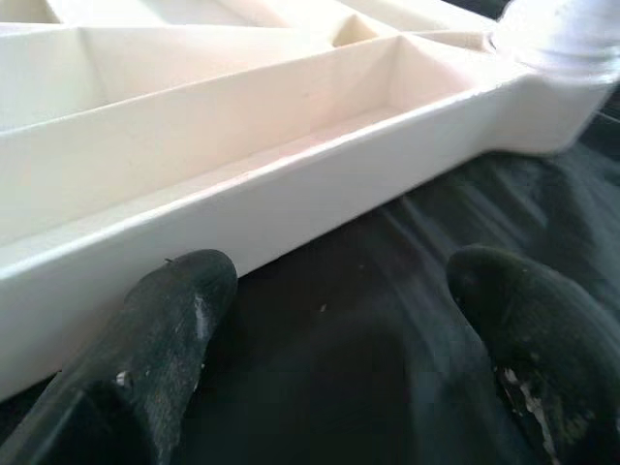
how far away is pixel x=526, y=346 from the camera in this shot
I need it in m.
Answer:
0.069 m
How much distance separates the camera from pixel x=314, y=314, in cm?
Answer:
10.6 cm
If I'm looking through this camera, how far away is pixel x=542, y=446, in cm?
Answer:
6.7 cm
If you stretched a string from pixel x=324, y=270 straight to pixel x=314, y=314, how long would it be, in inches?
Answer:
0.6 in
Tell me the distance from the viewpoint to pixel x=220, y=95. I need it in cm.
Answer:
13.1 cm
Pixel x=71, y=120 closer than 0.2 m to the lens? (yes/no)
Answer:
yes
